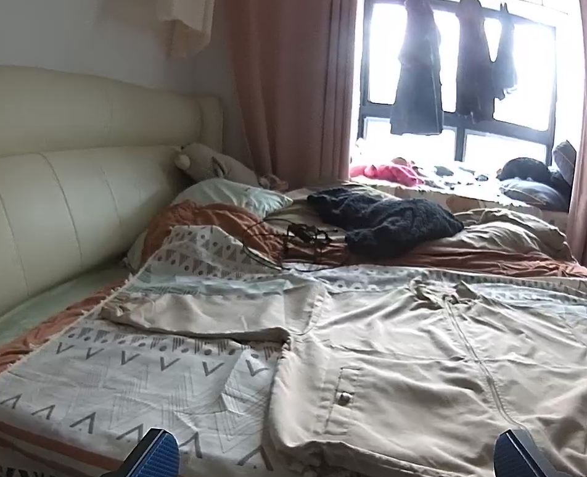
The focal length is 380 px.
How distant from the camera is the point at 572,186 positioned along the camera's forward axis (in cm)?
176.6

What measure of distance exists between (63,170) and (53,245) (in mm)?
228

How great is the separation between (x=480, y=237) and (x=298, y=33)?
1375 mm

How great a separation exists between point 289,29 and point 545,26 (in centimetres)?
222.7

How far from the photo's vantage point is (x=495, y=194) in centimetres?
204.6

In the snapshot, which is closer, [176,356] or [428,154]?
[176,356]

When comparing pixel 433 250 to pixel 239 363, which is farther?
pixel 433 250

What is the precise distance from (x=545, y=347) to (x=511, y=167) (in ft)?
6.292

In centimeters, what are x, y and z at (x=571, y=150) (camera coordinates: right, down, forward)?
(157.1, -61.5, 175.4)

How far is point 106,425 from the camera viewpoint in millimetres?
403

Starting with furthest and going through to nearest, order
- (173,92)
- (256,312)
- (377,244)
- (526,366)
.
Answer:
(173,92), (377,244), (256,312), (526,366)

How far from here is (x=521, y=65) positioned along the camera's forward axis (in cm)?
243.5

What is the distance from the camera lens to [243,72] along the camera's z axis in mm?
1921

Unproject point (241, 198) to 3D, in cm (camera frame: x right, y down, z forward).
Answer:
(-19.0, -14.9, 137.8)

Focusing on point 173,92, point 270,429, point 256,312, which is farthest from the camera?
point 173,92

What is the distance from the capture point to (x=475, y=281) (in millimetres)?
1050

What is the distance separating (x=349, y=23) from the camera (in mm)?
1746

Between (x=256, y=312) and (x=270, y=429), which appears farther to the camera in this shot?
(x=256, y=312)

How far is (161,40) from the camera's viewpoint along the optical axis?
1631 mm

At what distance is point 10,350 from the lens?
575 mm

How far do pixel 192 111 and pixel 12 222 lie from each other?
124.6 cm

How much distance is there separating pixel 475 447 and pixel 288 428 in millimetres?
226

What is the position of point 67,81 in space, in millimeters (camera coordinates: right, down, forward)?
(-709, -531, 976)
